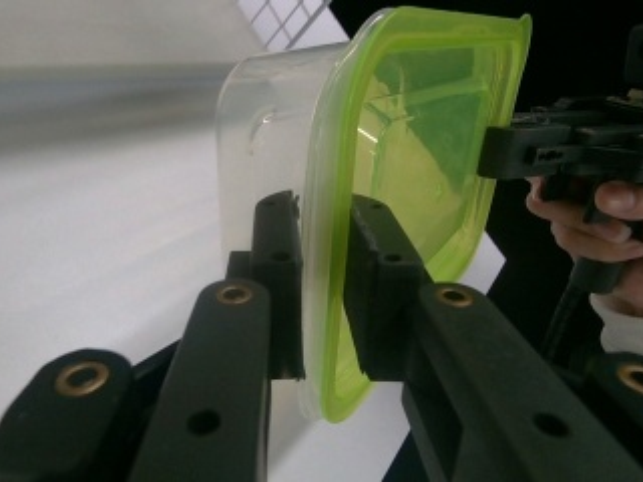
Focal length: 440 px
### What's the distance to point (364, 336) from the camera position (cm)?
8.8

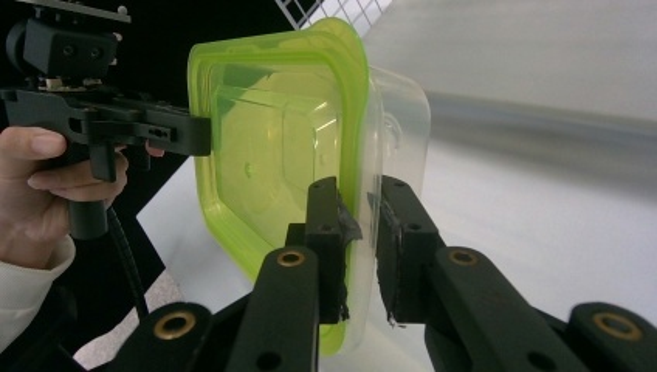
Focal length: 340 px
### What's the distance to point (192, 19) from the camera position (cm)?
100.4

